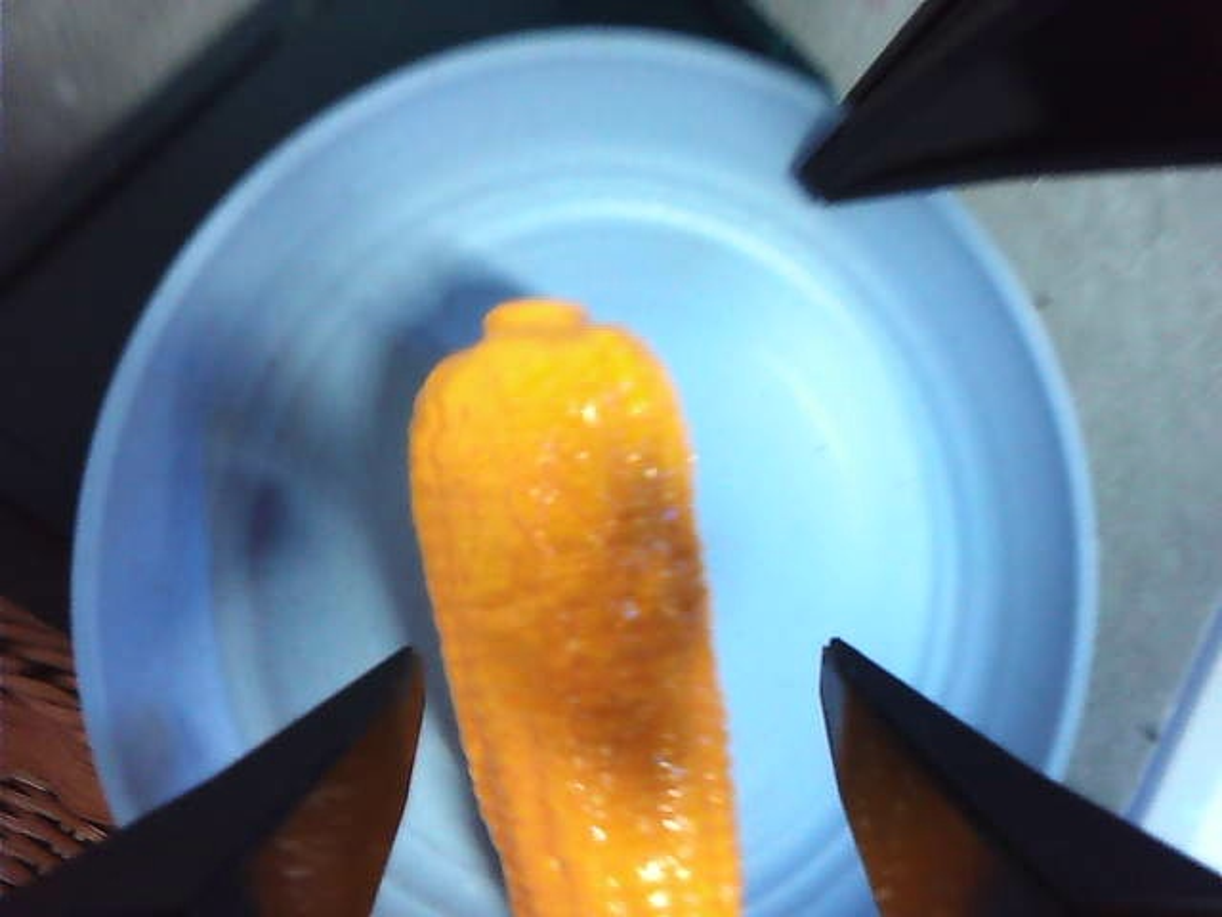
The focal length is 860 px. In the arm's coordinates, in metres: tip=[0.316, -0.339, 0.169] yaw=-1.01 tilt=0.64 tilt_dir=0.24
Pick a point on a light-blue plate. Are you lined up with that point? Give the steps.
Light-blue plate: at (898, 476)
Where the gripper would land, going straight down: (592, 669)
Gap right in the picture ~ 0.114 m
Gap up in the picture ~ 0.059 m
Picture right, in the arm's axes = (cos(yaw), sin(yaw)) = (cos(-1.01), sin(-1.01)) = (0.532, -0.847)
Picture up, in the arm's axes = (-sin(yaw), cos(yaw)) = (0.847, 0.532)
Move = gap right * picture right + gap up * picture up = 0.114 * (0.532, -0.847) + 0.059 * (0.847, 0.532) = (0.111, -0.065) m
Goal = tip + move = (0.316, -0.339) + (0.111, -0.065) = (0.427, -0.404) m
Length of the move = sqrt(0.111**2 + (-0.065)**2) = 0.129 m
Lined up (within 0.02 m)? 0.129 >= 0.02, so no
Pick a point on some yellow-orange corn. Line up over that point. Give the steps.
Yellow-orange corn: at (573, 614)
Where the gripper would land, going straight down: (592, 669)
Gap right in the picture ~ -0.004 m
Gap up in the picture ~ 0.010 m
Picture right, in the arm's axes = (cos(yaw), sin(yaw)) = (cos(-1.01), sin(-1.01)) = (0.532, -0.847)
Picture up, in the arm's axes = (-sin(yaw), cos(yaw)) = (0.847, 0.532)
Move = gap right * picture right + gap up * picture up = -0.004 * (0.532, -0.847) + 0.010 * (0.847, 0.532) = (0.006, 0.009) m
Goal = tip + move = (0.316, -0.339) + (0.006, 0.009) = (0.322, -0.330) m
Length of the move = sqrt(0.006**2 + 0.009**2) = 0.011 m
Lined up to begin with (within 0.02 m)? 0.011 < 0.02, so yes
